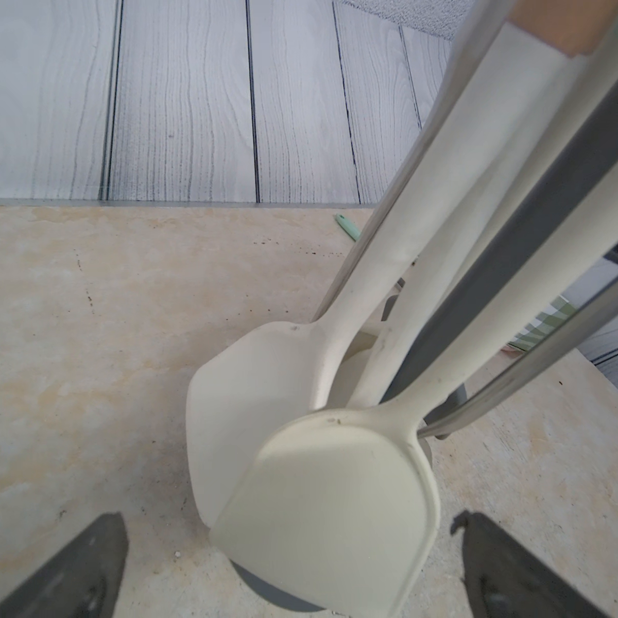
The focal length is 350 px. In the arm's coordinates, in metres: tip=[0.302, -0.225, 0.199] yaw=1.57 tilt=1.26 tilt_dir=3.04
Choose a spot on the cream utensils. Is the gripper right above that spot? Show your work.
Cream utensils: pixel (327, 512)
Where the gripper would land: (193, 616)
Gap right in the picture ≈ 0.037 m
Gap up in the picture ≈ 0.022 m
Picture right, in the arm's axes = (cos(yaw), sin(yaw)) = (cos(1.57), sin(1.57)) = (0.001, 1.000)
Picture up, in the arm's axes = (-sin(yaw), cos(yaw)) = (-1.000, 0.001)
Move = gap right × picture right + gap up × picture up = 0.037 × (0.001, 1.000) + 0.022 × (-1.000, 0.001) = (-0.022, 0.037) m
New position = tip + move = (0.302, -0.225) + (-0.022, 0.037) = (0.280, -0.188) m
Length of the move = √((-0.022)² + 0.037²) = 0.043 m
Lined up (within 0.02 m)? 0.043 ≥ 0.02, so no
